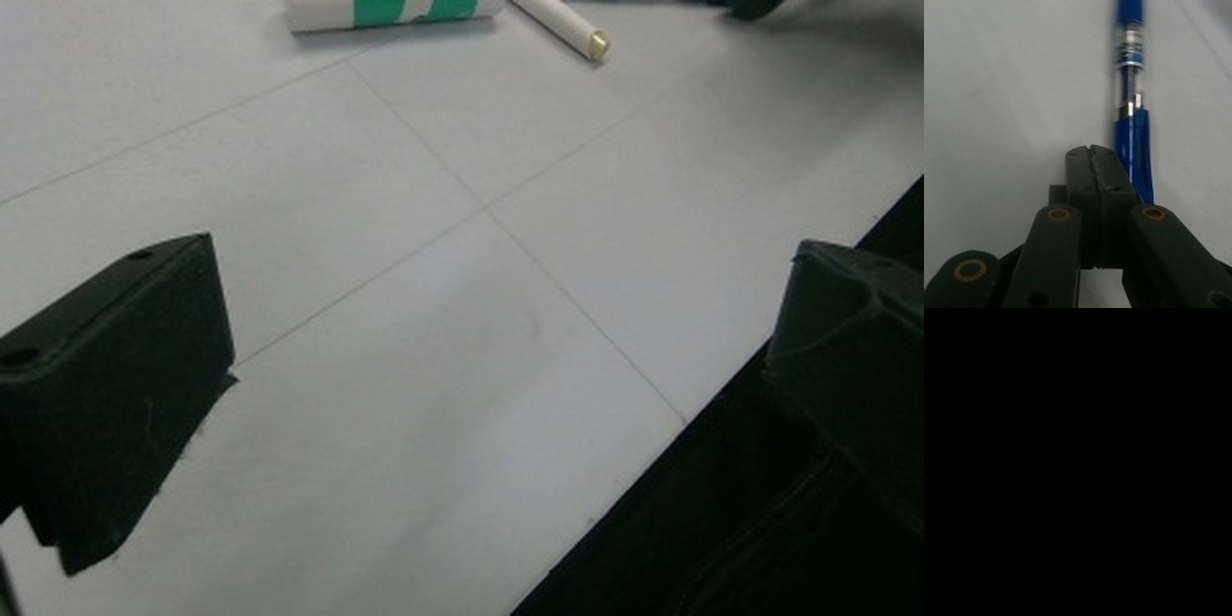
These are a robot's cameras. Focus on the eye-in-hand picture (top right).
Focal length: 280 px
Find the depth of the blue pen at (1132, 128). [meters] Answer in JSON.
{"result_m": 0.12}
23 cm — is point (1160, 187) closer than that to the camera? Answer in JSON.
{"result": true}
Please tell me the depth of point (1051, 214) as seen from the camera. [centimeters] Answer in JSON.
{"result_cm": 7}
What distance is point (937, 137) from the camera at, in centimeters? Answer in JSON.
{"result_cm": 12}
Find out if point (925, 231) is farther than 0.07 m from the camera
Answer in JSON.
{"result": true}
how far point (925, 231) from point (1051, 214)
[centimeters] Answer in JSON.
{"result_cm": 7}
